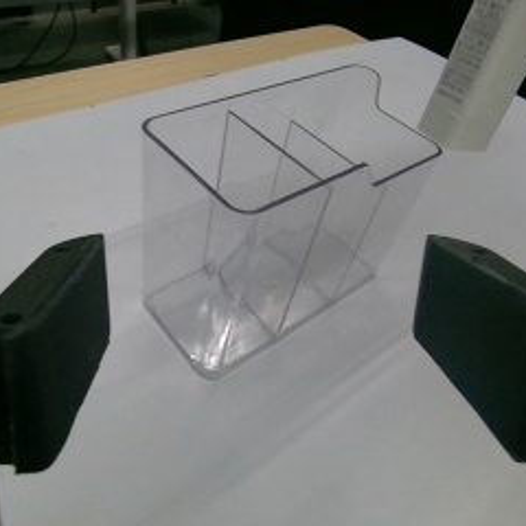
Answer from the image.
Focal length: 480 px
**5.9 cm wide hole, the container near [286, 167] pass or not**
no

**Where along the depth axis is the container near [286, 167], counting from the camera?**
about 197 mm

